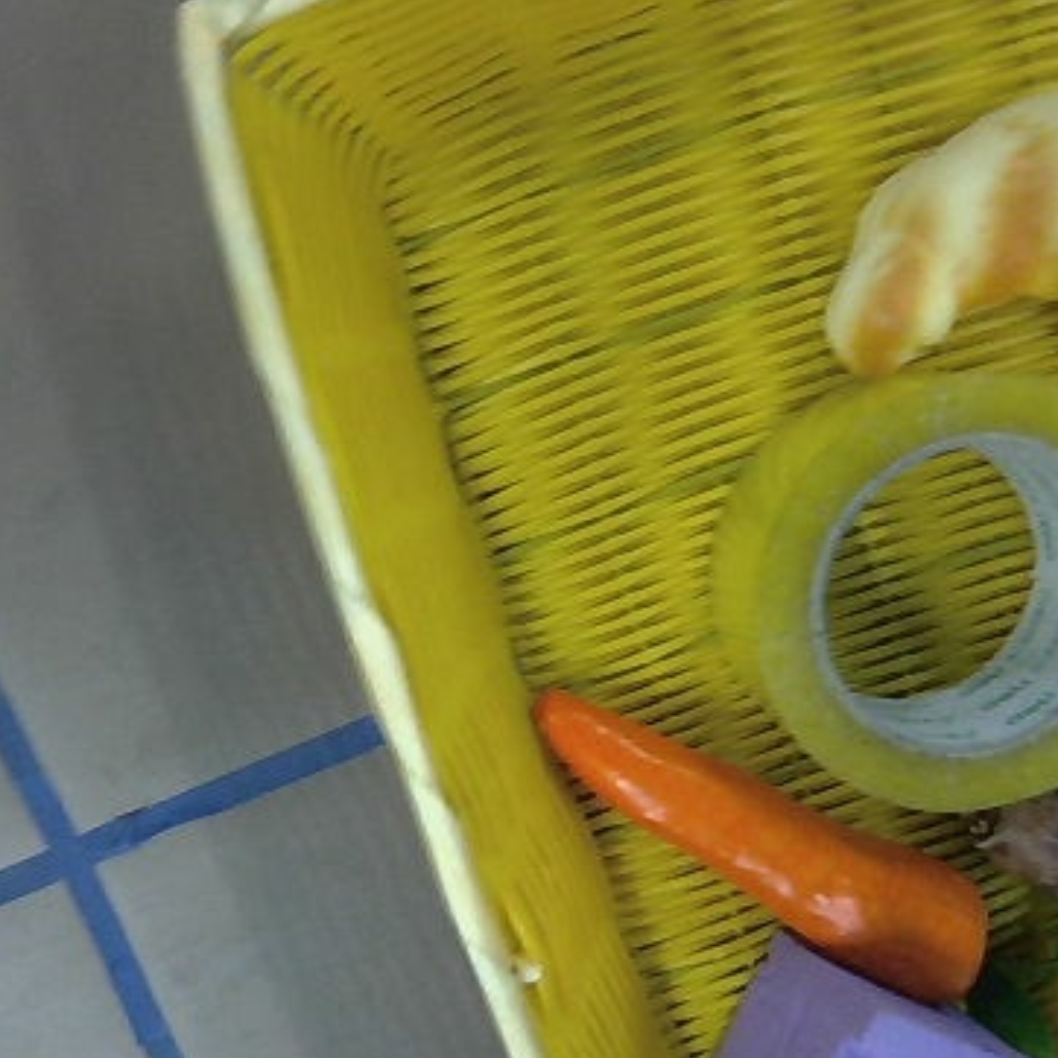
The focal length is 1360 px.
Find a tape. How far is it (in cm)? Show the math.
Location: (989, 740)
Edges: (951, 375), (951, 811)
Apparent size = 811 − 375 = 436 px
Actual size ≈ 11.0 cm
Distance from the camera = focal length × actual size ÷ apparent size = 1360 × 11.0 ÷ 436 = 34.3 cm
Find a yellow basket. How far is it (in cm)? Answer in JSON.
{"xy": [539, 179], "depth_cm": 36.0}
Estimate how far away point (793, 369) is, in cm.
37.4
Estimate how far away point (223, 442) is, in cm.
37.5
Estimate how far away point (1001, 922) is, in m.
0.394
